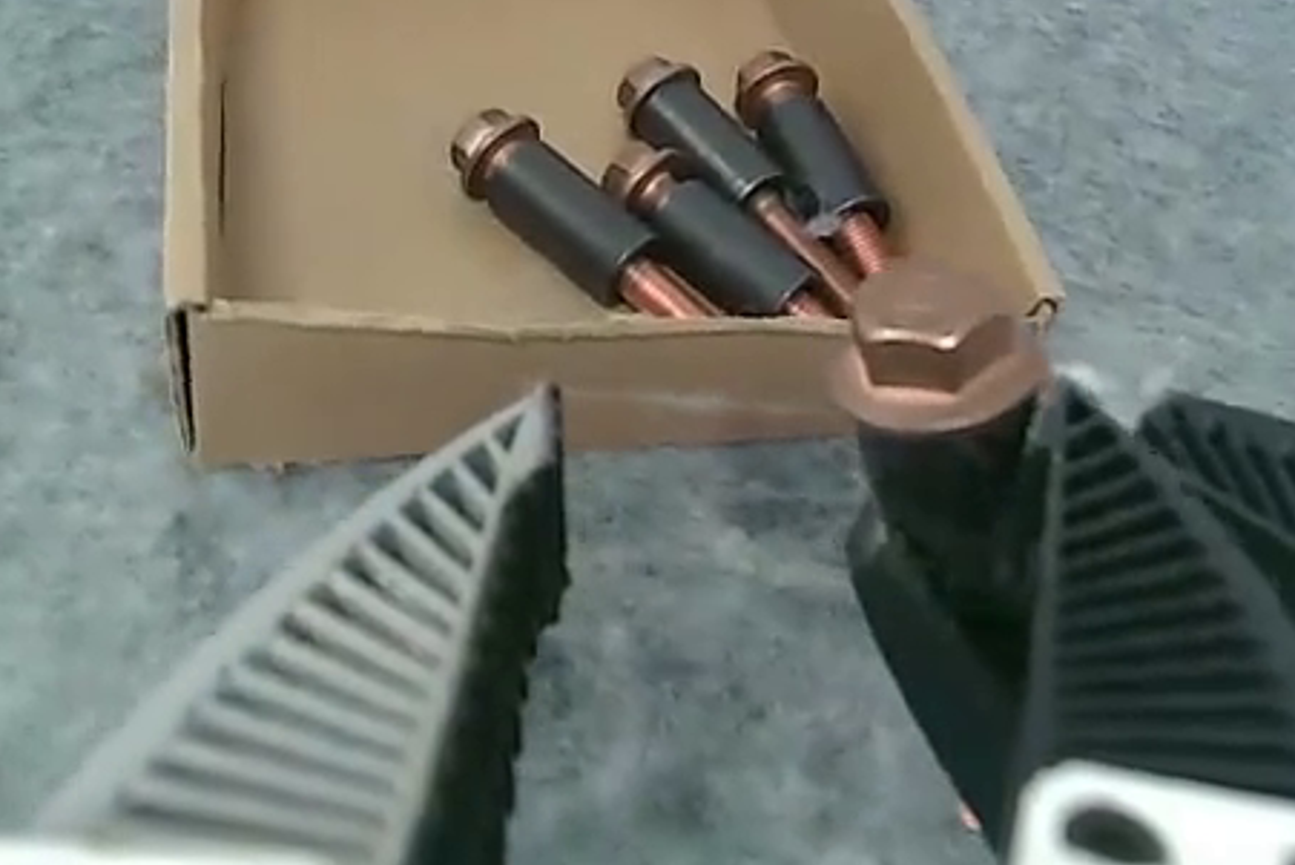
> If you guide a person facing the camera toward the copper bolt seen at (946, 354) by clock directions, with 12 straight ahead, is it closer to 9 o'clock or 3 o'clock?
9 o'clock
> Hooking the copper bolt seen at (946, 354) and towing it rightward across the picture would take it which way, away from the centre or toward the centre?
away from the centre
